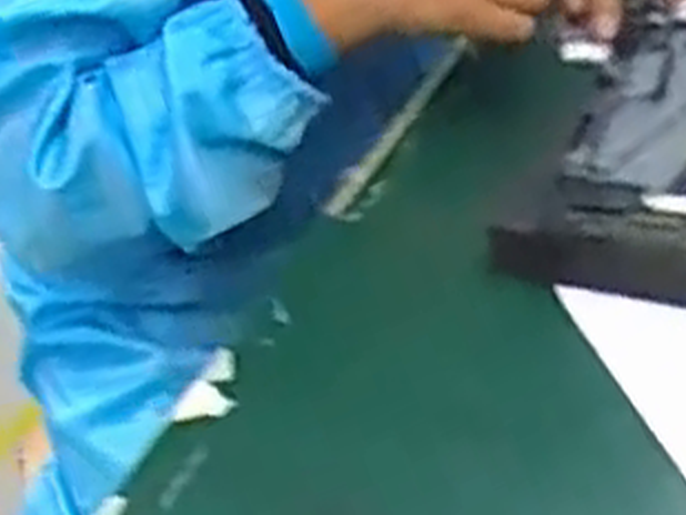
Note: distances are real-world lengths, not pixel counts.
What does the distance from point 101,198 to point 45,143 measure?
0.126ft

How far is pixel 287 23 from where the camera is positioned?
2.246ft

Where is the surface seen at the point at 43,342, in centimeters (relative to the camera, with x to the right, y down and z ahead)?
(-17.9, 5.1, 83.2)

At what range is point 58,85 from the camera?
2.219 ft

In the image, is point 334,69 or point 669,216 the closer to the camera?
point 669,216

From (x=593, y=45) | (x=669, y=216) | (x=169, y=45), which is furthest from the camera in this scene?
(x=593, y=45)

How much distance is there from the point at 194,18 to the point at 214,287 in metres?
0.170

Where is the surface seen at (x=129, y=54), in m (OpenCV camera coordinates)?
(-0.105, -0.100, 0.694)

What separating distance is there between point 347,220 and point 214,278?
0.201 meters

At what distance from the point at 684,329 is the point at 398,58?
0.787ft

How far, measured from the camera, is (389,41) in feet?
2.318

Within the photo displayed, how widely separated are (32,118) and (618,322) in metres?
0.297

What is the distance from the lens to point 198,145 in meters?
0.668

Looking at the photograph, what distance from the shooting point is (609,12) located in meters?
0.768

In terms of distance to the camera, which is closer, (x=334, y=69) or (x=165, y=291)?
(x=334, y=69)

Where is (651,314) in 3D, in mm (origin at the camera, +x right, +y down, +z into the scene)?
(114, 21, 541)

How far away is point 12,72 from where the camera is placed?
2.185 ft

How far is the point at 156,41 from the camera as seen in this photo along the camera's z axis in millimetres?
682

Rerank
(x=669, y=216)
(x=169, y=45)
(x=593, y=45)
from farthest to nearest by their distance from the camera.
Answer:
(x=593, y=45), (x=169, y=45), (x=669, y=216)

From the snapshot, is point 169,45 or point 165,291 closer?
point 169,45

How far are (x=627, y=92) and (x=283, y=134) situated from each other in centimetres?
15.9

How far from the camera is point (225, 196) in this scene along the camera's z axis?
0.688 m

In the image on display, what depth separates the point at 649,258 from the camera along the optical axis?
538 mm
